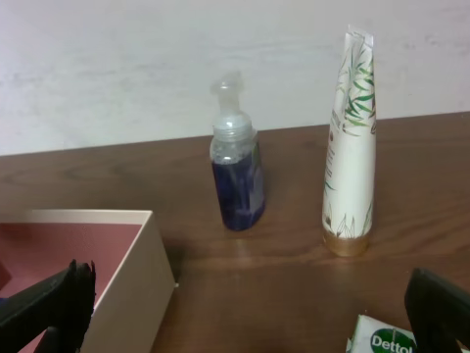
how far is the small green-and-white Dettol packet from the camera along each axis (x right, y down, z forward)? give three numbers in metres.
[0.090, 0.111, 0.216]
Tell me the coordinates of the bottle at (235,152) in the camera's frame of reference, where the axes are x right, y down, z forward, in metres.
[-0.014, -0.023, 0.326]
